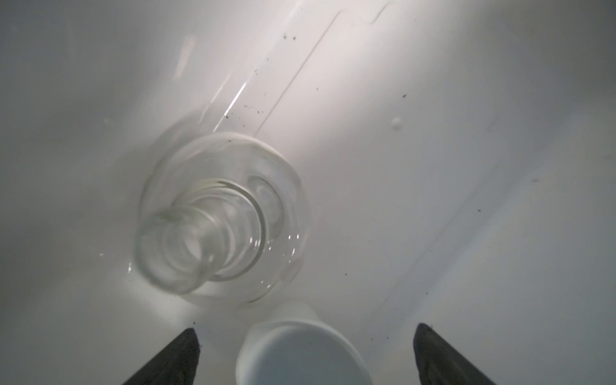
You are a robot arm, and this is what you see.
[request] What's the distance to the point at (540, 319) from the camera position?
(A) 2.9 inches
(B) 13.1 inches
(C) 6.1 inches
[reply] C
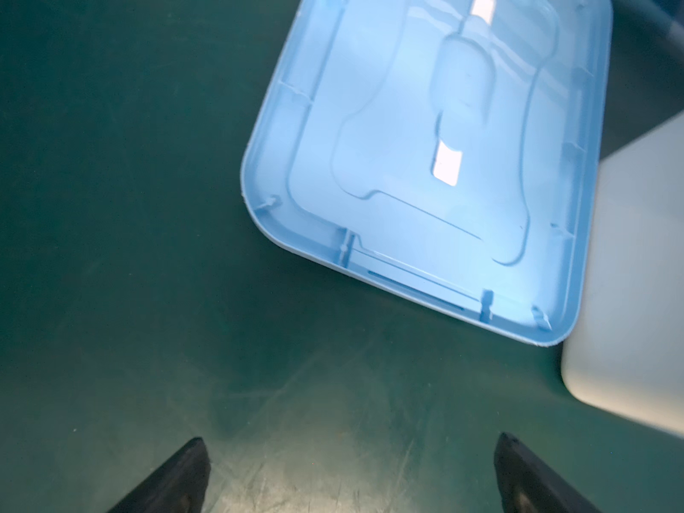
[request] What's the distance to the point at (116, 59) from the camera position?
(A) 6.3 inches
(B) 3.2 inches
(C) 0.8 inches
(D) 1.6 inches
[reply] A
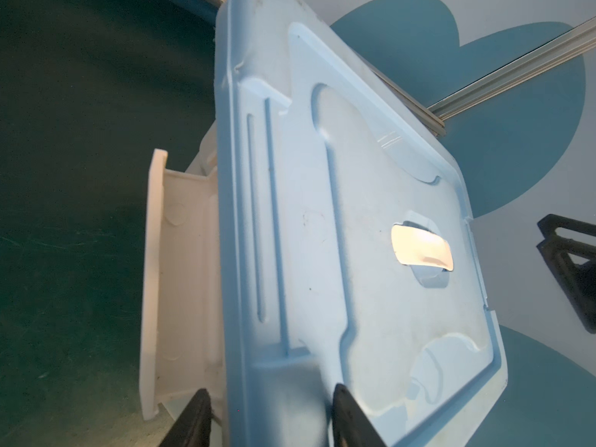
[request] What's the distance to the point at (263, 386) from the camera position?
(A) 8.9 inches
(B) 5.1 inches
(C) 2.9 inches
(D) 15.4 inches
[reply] C
